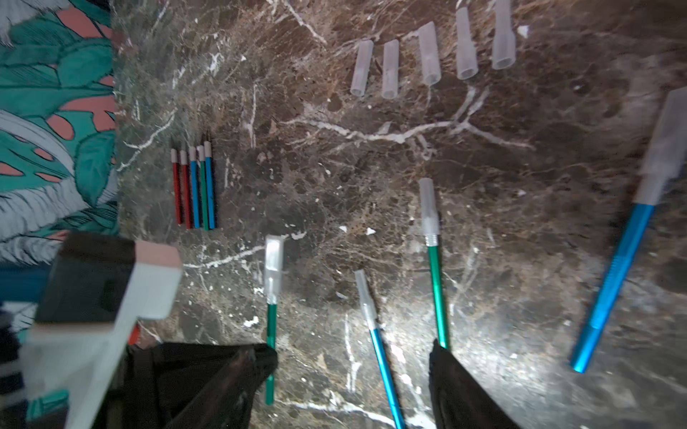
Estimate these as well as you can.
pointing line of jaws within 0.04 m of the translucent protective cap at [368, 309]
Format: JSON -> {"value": false}
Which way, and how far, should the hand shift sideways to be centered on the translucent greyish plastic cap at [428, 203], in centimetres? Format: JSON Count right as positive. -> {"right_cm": 6.4}
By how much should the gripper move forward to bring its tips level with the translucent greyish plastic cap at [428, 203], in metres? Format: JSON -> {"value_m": 0.104}
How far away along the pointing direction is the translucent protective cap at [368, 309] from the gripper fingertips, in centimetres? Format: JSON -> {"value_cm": 9.2}
